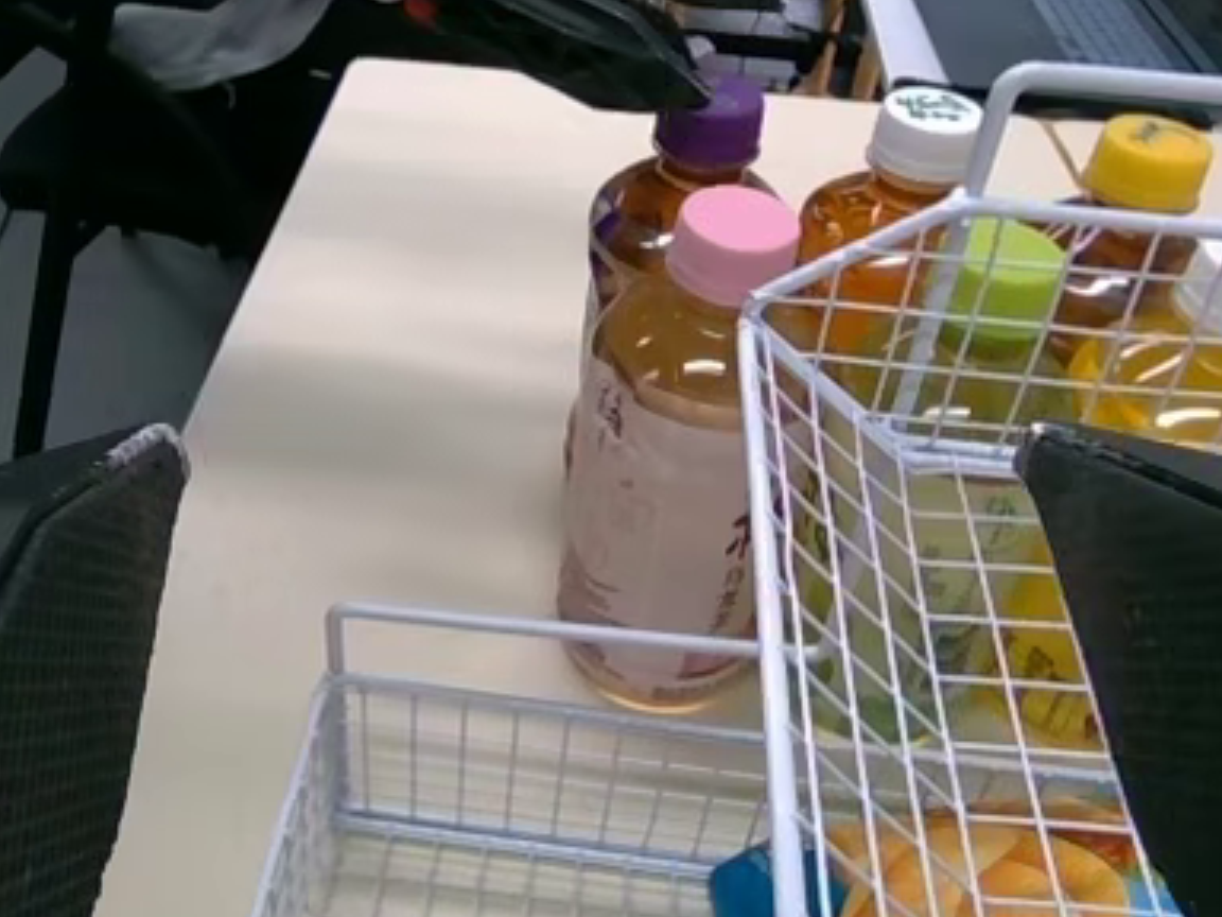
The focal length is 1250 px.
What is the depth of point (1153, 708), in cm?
8.4
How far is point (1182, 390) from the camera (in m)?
0.292
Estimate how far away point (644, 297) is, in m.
0.307
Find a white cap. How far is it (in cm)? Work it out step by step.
Position in the image: (927, 132)
Edges: (910, 181), (938, 90)
Apparent span = sqrt((938 - 910)^2 + (181 - 90)^2) = 95 px
Actual span: about 2.7 cm
Depth = focal length * actual span / apparent span = 1250 * 2.7 / 95 = 35.5 cm
